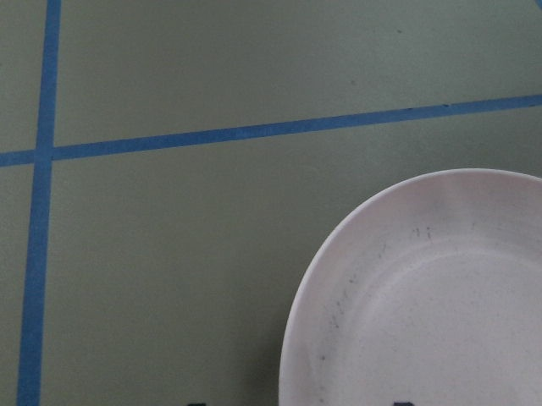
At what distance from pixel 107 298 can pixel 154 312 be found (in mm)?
25

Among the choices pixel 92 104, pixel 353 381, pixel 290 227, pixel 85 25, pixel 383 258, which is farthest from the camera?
pixel 85 25

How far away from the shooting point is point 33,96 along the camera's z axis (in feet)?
0.837

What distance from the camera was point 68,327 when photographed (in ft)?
0.639

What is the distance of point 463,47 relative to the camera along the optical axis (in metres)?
0.305

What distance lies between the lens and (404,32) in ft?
1.011

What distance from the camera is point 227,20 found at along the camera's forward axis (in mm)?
299

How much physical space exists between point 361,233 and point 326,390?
7.5 cm

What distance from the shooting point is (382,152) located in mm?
255

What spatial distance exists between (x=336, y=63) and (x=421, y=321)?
0.615 feet

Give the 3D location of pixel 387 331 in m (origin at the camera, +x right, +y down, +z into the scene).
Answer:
(0.057, 0.062, 0.193)

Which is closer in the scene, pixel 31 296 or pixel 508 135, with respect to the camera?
pixel 31 296

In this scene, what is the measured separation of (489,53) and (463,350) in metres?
0.232

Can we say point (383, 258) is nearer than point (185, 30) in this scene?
Yes

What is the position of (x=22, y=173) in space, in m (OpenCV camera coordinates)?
(-0.146, -0.018, 0.230)

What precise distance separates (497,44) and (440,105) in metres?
0.089

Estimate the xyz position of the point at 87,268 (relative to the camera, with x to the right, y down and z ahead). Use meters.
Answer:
(-0.097, 0.033, 0.208)

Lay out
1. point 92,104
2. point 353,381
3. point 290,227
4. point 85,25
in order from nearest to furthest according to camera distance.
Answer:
point 353,381 → point 290,227 → point 92,104 → point 85,25

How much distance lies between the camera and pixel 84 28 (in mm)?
285

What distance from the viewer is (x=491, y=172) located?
209mm

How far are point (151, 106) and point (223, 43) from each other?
0.248 feet

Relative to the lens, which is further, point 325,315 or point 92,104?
point 92,104

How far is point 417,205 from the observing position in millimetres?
208
